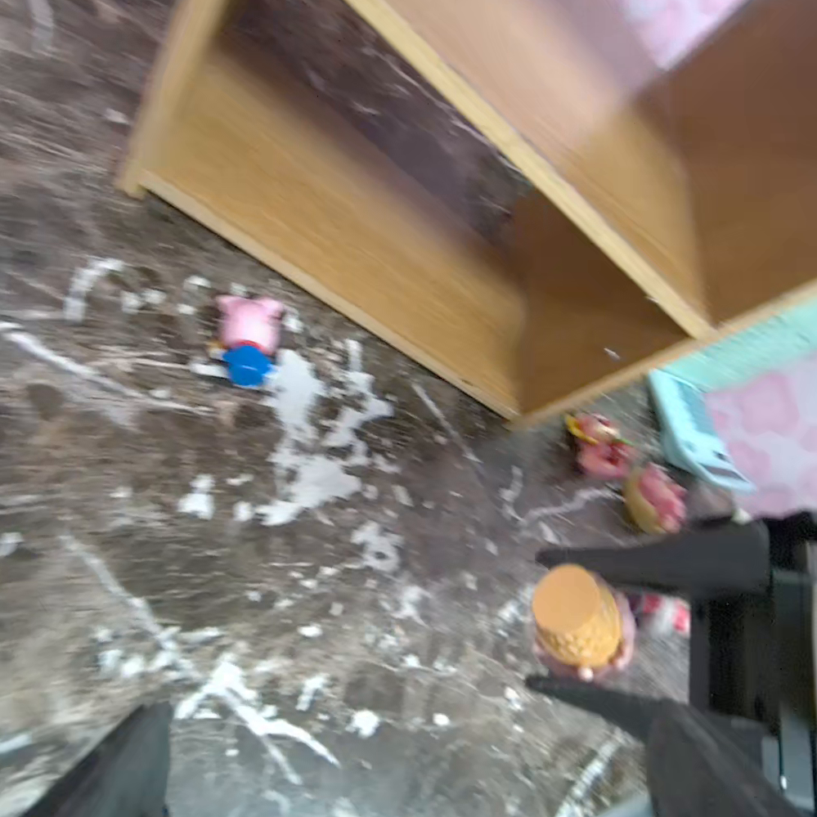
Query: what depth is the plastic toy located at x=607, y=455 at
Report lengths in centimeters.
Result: 48cm.
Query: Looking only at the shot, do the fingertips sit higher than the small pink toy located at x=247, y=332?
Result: No.
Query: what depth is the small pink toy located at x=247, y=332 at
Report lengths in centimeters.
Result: 30cm.
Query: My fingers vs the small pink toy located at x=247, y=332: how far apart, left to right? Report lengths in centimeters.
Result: 9cm left.
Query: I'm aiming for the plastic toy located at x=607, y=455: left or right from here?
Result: Right.
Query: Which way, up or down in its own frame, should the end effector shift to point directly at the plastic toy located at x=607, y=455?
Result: Down.
